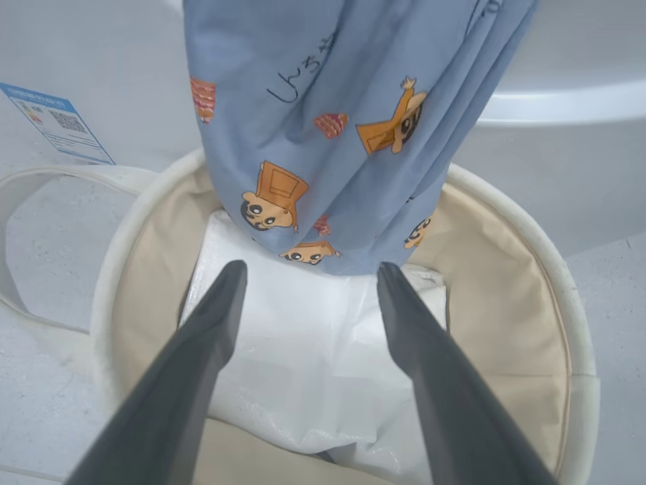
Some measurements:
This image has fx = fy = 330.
Q: Estimate the distance between the camera and the spot at <418, 259>.
1: 7 cm 2: 71 cm 3: 16 cm 4: 33 cm
A: 4
Q: In this picture, how far from the camera is the basket at <566, 304>?
1: 35 cm 2: 20 cm
A: 2
Q: Is the spot at <503, 119> nearer the camera than the spot at <512, 184>, or is it the reverse?
1: the spot at <503, 119> 2: the spot at <512, 184>
A: 1
Q: The spot at <24, 53> nearer to the lens than the spot at <87, 415>?
1: Yes 2: No
A: 1
Q: Which has the larger distance to the camera, the spot at <435, 234> or the spot at <501, 102>?
1: the spot at <501, 102> 2: the spot at <435, 234>
A: 2
Q: From the basket at <566, 304>, how far is the spot at <435, 234>?
1: 11 cm 2: 22 cm 3: 6 cm
A: 1
